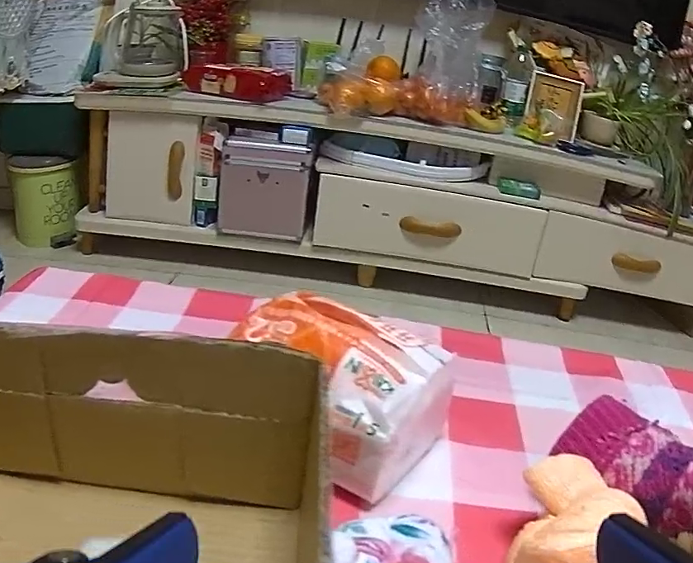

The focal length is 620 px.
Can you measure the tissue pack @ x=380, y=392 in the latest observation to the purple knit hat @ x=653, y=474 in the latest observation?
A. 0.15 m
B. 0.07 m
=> A
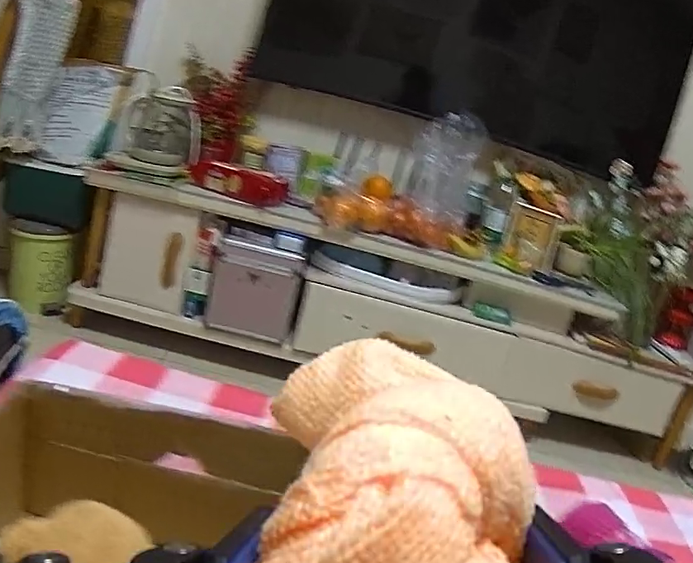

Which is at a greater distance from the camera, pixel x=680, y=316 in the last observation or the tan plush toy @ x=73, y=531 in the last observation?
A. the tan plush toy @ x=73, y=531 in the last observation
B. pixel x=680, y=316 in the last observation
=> B
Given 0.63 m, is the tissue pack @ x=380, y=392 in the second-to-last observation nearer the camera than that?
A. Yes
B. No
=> A
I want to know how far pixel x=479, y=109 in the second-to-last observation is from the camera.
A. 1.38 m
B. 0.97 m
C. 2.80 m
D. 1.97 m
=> A
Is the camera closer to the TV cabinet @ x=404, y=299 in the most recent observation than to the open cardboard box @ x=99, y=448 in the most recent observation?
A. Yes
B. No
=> B
